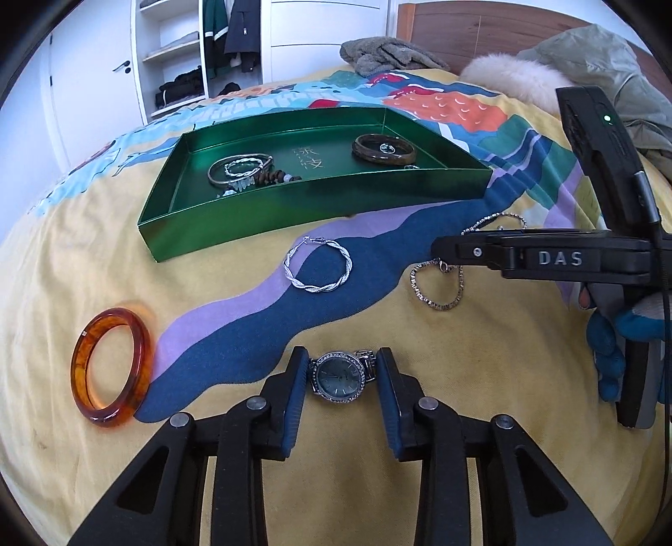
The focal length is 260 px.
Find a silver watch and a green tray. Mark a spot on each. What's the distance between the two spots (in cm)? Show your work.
Silver watch: pixel (339, 376), depth: about 10.8 cm
Green tray: pixel (185, 215), depth: about 13.6 cm
Difference in the image plane: about 12.8 cm
Depth difference = 13.6 - 10.8 = 2.8 cm
Straight-line distance = sqrt(difference in the image plane^2 + depth difference^2) = sqrt(12.8^2 + 2.8^2) = 13.1 cm
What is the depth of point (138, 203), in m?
0.198
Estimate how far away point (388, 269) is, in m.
0.154
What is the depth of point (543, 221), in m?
0.199
